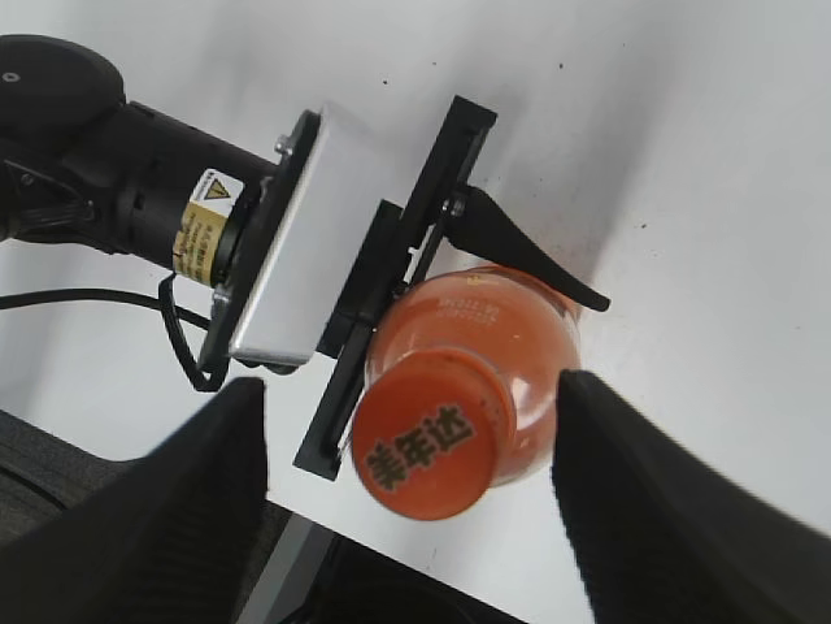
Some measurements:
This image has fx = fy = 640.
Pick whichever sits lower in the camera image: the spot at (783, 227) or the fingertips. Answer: In the camera image, the fingertips appear lower than the spot at (783, 227).
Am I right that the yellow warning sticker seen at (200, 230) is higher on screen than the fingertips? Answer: Yes.
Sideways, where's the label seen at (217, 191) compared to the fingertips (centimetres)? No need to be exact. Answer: Looks like 7 cm to the left.
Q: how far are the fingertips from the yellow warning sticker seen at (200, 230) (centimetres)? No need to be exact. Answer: Something like 14 cm.
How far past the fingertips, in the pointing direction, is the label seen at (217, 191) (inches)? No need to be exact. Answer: It's 5 in.
